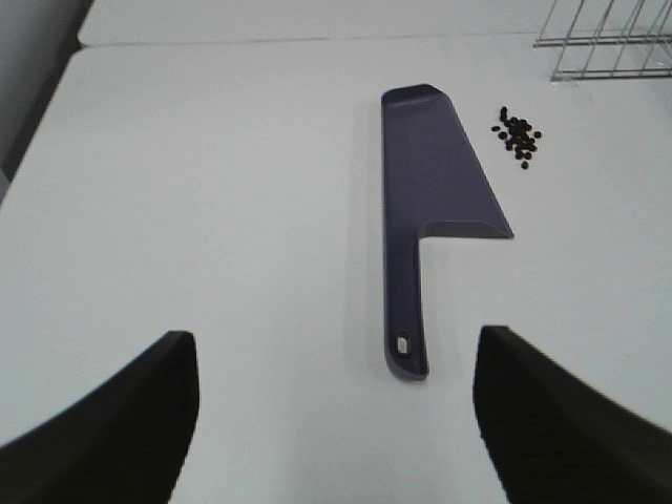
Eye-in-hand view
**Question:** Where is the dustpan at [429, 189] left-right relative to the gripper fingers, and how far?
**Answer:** Approximately 9.0 cm to the right.

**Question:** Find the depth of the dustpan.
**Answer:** The dustpan sits about 46.0 cm away.

